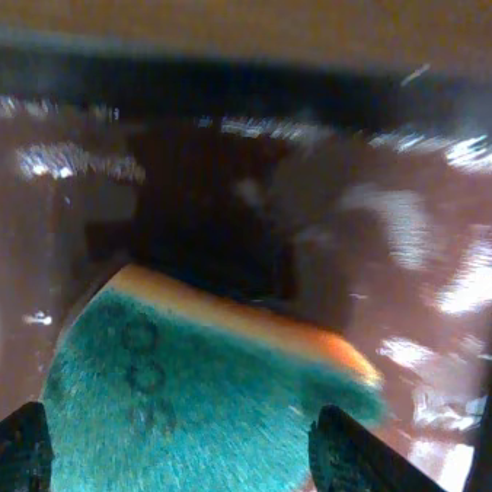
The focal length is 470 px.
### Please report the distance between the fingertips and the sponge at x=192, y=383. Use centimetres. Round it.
I estimate 1 cm.

